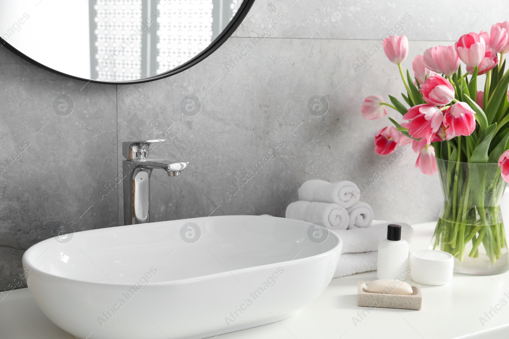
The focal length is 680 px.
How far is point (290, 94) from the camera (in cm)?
156.8
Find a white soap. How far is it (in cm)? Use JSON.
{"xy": [389, 287], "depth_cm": 127.7}
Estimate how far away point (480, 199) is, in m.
1.425
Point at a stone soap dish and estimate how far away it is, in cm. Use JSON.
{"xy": [389, 298], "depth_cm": 125.6}
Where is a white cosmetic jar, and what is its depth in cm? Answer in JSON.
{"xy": [431, 267], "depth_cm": 137.2}
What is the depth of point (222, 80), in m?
1.485
